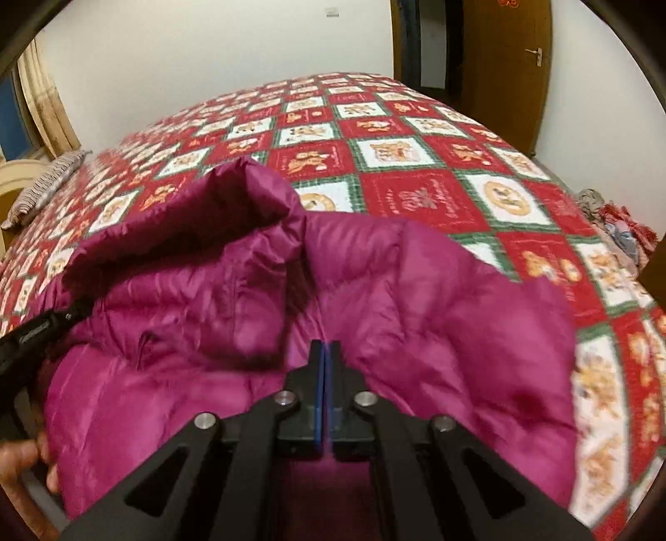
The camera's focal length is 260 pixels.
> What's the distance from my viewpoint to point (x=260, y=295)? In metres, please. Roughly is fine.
Somewhere near 0.12 m.
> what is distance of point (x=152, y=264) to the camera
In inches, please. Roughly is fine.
Point (x=152, y=264) sits about 6 in away.
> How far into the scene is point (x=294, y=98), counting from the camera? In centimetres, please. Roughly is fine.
Depth: 48 cm.
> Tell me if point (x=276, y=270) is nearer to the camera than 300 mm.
Yes
